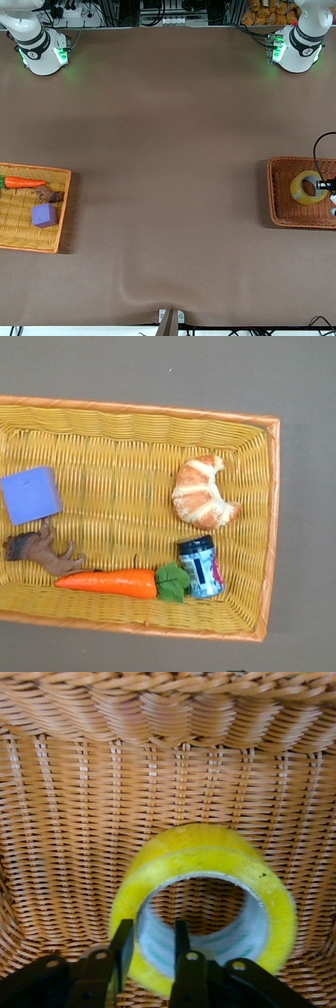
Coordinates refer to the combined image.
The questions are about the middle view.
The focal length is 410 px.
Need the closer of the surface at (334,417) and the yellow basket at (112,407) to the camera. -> Closer: the yellow basket at (112,407)
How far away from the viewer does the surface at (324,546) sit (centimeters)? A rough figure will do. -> 59 centimeters.
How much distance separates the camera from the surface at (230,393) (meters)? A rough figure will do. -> Around 0.58 meters.
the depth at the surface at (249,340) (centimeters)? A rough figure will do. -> That's 58 centimeters.
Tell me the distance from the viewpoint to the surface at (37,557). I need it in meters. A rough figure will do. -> Roughly 0.54 meters.
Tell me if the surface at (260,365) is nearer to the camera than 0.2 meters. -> no
